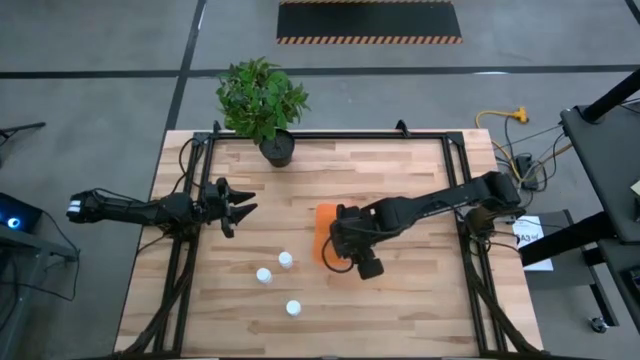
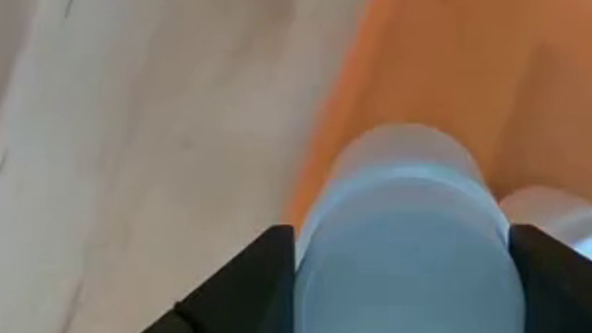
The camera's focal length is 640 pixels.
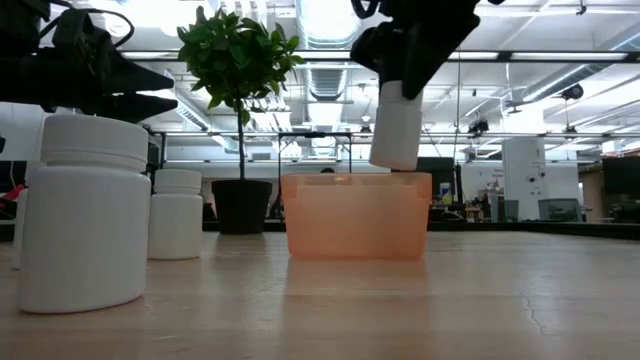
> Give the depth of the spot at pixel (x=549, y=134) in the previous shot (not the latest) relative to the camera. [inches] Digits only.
9.2
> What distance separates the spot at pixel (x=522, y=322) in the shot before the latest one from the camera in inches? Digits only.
3.6
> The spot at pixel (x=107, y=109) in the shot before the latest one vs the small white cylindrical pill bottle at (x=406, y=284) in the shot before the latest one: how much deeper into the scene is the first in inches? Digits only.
5.7
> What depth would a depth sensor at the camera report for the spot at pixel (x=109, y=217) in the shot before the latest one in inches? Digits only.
9.6
